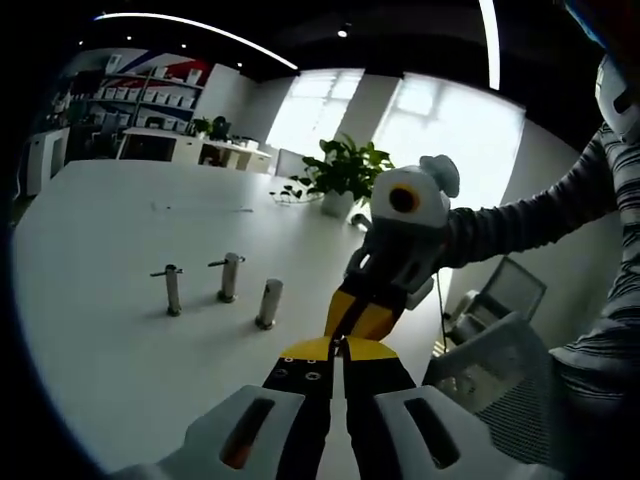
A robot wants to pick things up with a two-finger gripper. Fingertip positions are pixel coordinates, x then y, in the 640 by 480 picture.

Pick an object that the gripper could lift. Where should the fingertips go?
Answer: [[250, 294], [289, 311]]

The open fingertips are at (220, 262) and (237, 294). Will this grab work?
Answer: Yes

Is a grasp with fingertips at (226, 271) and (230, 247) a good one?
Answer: No

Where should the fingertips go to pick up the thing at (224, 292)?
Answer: [[210, 268], [248, 287]]

